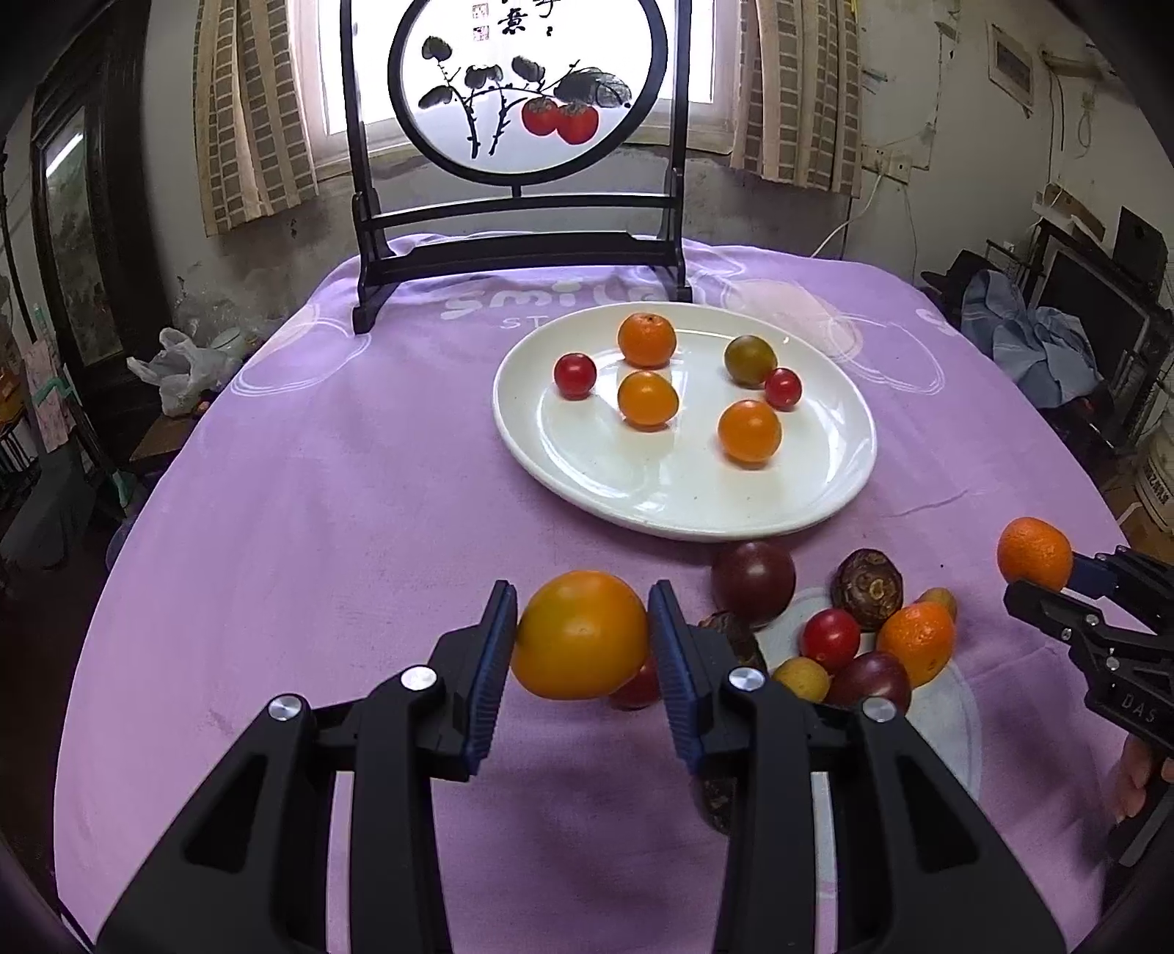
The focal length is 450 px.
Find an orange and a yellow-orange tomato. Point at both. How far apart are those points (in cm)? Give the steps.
Orange: pixel (580, 643), depth ≈ 11.2 cm
Yellow-orange tomato: pixel (748, 428), depth ≈ 24.8 cm
Difference in the image plane ≈ 12.2 cm
Depth difference = 24.8 - 11.2 = 13.6 cm
Distance = √(difference in the image plane² + depth difference²) = √(12.2² + 13.6²) = 18.3 cm
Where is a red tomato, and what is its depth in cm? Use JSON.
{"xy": [829, 641], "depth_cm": 16.9}
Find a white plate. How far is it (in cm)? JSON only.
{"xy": [670, 481], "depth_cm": 25.8}
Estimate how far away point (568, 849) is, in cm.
13.1
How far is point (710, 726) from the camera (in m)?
0.07
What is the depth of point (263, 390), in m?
0.33
